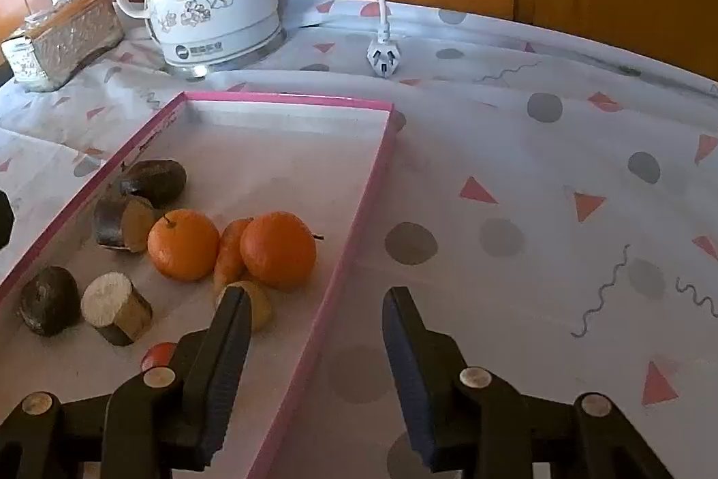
**Distance from the orange at x=277, y=243 to the silver tissue box at x=54, y=43? Roughly is fine. Reply in plain English.**
Straight-line distance, the silver tissue box at x=54, y=43 to the orange at x=277, y=243: 52 cm.

**For my lab report, what is the width of the orange at x=277, y=243? Roughly is fine. Answer in a sentence.**
Side to side, the width of the orange at x=277, y=243 is about 4 cm.

**Quick one: depth of the shallow pink-rimmed white tray? Roughly is fine. Answer in a sentence.**
The photo places the shallow pink-rimmed white tray at a depth of 31 cm.

**the depth at the orange at x=277, y=243? Roughly is fine. Answer in a sentence.**
Measured from the camera, the orange at x=277, y=243 is 20 cm away.

